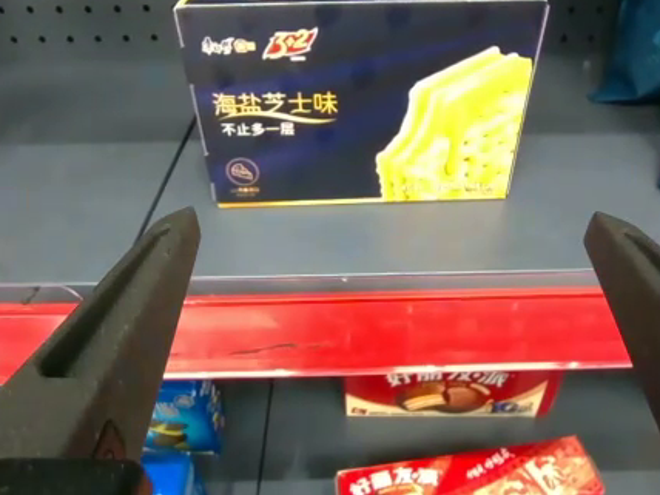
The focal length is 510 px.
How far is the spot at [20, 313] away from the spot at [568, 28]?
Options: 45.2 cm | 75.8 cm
45.2 cm
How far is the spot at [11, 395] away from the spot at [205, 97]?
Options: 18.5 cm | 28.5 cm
18.5 cm
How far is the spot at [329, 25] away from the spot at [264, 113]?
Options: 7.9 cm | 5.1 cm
5.1 cm
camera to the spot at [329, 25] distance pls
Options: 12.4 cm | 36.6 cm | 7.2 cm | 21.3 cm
21.3 cm
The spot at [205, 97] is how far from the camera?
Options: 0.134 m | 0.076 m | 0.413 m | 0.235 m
0.235 m
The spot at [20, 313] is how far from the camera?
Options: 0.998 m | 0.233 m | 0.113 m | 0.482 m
0.233 m
